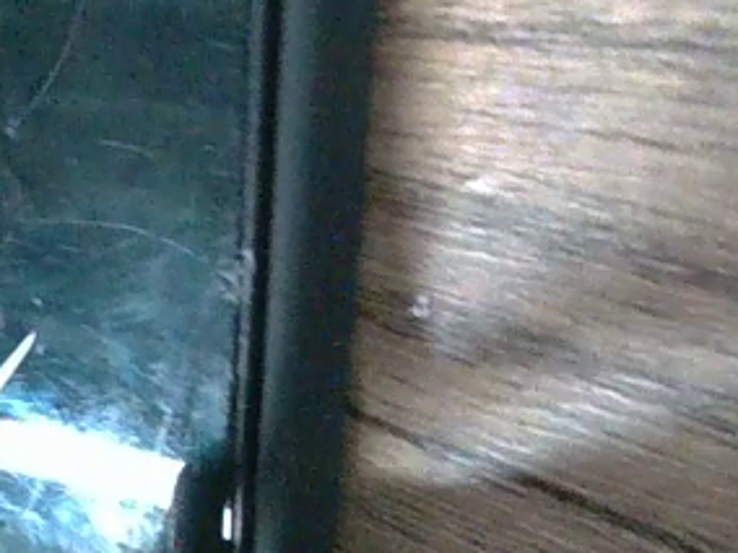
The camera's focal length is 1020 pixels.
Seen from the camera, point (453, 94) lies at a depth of 88 mm.
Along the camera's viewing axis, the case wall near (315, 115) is 83 mm out.
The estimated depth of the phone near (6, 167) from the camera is 95 mm.
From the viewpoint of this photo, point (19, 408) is 101 mm away.
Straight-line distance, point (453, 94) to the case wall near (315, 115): 13 mm.
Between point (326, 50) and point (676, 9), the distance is 26 mm.
